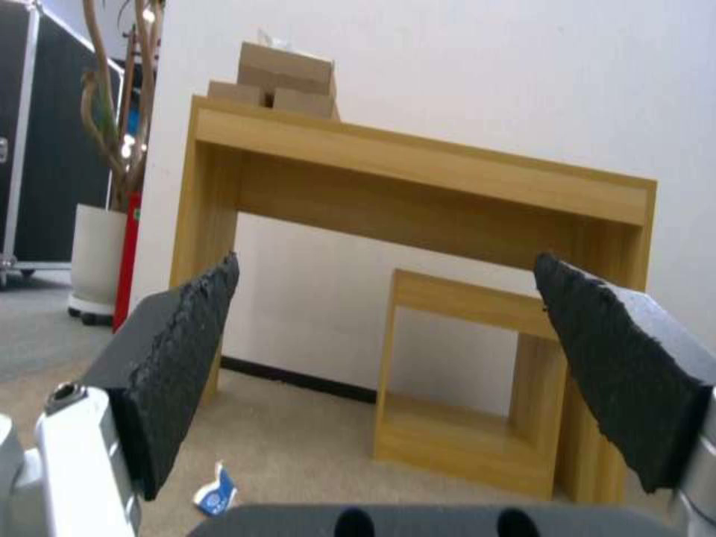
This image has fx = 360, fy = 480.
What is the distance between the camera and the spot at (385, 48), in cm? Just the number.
166
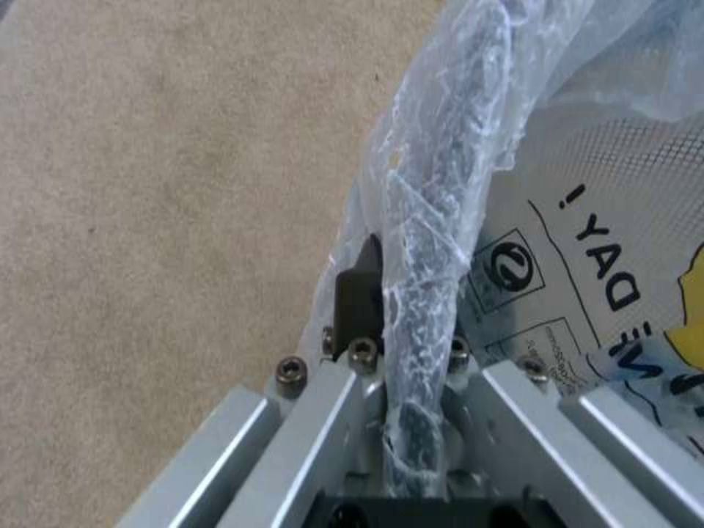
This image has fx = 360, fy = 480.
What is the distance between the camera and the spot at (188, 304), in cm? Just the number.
45
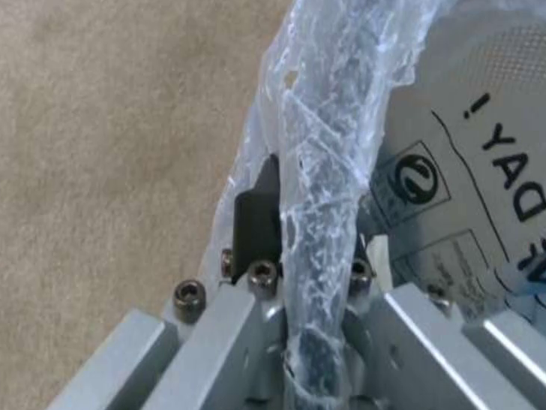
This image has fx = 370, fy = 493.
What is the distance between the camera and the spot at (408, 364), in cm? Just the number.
9
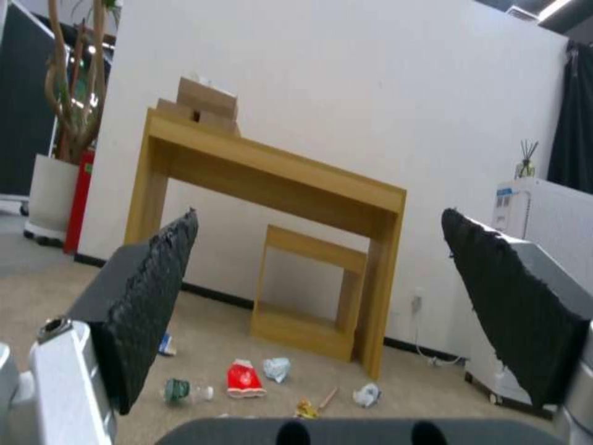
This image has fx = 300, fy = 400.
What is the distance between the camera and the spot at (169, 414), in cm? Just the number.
88
